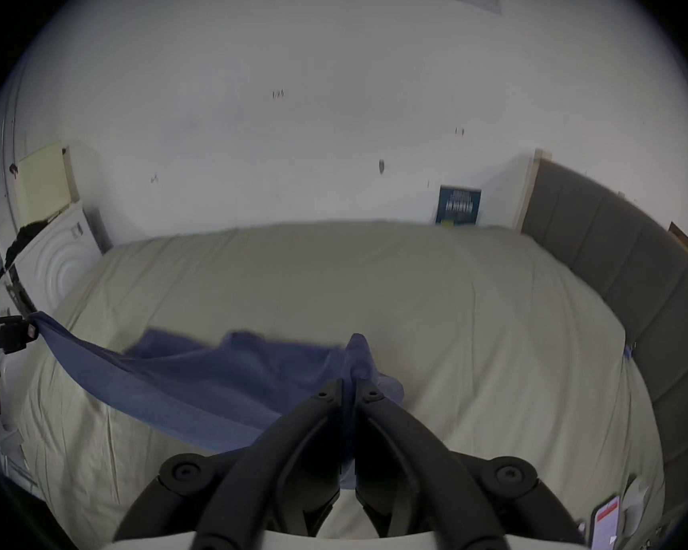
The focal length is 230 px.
From the viewpoint of this photo, point (480, 148) is 638 mm away.
From the viewpoint of this photo, point (485, 204) is 757 mm away.
From the viewpoint of this photo, point (493, 356) is 300 mm away.
From the viewpoint of this photo, point (477, 298) is 413 mm away.
From the viewpoint of this photo, point (342, 312) is 410 mm away.
From the viewpoint of this photo, point (489, 440) is 199 mm away.
In this image, the depth of point (463, 437) is roughly 212 mm.
